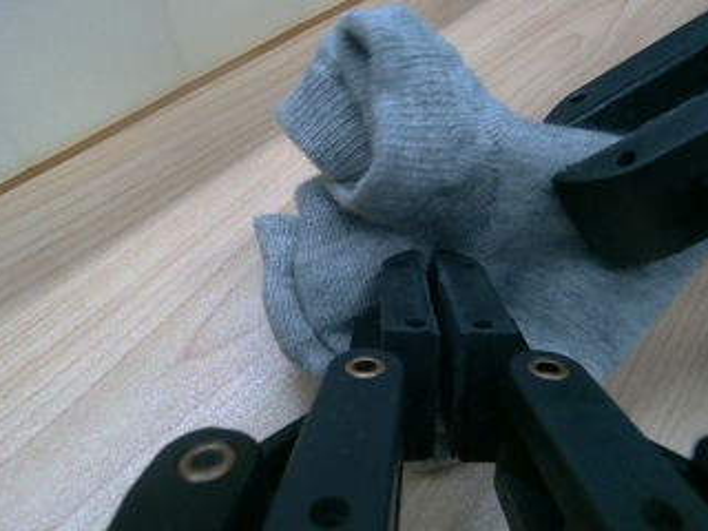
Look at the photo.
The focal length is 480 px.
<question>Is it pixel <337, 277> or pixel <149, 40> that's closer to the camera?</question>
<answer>pixel <337, 277></answer>
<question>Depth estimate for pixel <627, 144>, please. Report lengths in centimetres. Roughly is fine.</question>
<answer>7</answer>
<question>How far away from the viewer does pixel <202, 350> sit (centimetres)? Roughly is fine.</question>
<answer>12</answer>
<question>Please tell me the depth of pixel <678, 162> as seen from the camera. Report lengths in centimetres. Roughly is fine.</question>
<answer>7</answer>
